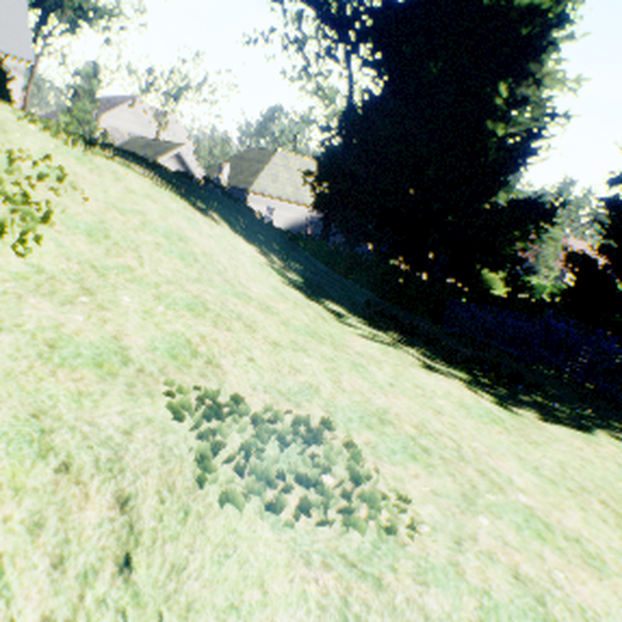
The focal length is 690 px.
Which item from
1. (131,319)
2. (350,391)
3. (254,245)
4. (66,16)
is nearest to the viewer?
(131,319)

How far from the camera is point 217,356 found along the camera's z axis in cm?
523

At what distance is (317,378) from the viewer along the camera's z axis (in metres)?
5.70

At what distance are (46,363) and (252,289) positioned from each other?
4.32 m

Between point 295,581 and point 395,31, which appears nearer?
point 295,581

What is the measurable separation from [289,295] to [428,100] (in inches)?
1183

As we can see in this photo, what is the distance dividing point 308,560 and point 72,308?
9.28 ft

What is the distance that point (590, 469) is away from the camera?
20.8 ft

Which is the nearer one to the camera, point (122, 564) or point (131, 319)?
point (122, 564)

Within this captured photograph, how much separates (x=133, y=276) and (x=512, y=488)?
376cm

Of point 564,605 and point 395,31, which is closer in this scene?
point 564,605

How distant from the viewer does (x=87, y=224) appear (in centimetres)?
709

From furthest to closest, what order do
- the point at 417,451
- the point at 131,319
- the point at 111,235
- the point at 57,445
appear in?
1. the point at 111,235
2. the point at 131,319
3. the point at 417,451
4. the point at 57,445

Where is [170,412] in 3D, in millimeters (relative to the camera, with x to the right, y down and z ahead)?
(-824, 594, 3927)

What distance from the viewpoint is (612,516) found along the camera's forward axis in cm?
531

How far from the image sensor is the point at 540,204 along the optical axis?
120 feet

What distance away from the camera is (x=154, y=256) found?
734cm

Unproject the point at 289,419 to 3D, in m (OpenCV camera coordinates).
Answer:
(-0.16, 0.73, 4.62)

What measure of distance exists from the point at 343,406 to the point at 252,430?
133 centimetres

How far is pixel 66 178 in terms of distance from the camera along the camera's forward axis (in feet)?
26.6

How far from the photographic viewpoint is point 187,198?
10.9m

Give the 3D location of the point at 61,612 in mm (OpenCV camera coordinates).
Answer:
(-970, 1170, 2568)

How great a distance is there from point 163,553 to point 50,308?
2.46 metres
